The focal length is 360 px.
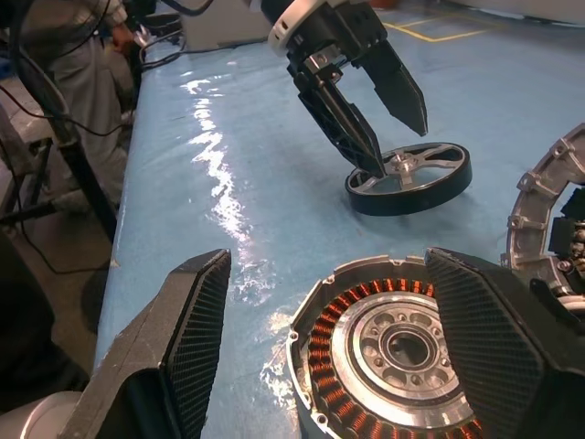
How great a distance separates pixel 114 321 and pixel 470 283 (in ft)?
0.648

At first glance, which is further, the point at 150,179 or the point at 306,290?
the point at 150,179

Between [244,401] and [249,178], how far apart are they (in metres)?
0.201

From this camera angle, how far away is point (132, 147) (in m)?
0.410

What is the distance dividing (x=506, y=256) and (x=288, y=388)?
4.41 inches

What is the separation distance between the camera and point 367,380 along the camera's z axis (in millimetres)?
134

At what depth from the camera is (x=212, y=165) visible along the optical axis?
1.149 feet

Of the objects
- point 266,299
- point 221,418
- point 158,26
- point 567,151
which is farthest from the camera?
point 158,26

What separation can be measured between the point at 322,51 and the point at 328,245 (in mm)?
125

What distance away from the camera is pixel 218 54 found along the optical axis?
0.721m

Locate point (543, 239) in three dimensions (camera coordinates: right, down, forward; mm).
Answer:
(99, 7, 139)

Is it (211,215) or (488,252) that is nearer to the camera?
(488,252)

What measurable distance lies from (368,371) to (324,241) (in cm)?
11.5

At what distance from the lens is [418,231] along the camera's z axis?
23.8 centimetres

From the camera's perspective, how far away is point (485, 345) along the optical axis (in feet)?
0.245

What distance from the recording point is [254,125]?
0.416m

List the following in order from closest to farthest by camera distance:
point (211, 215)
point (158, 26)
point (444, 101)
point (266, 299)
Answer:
point (266, 299) < point (211, 215) < point (444, 101) < point (158, 26)

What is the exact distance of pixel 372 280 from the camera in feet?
0.579

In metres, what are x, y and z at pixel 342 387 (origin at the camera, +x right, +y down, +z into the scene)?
(0.020, 0.062, 0.135)

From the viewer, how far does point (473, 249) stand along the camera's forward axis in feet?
0.722

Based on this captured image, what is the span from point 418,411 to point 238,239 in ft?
0.534

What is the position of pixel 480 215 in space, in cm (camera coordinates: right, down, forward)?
(13.0, -0.4, 24.4)

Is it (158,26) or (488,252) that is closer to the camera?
(488,252)
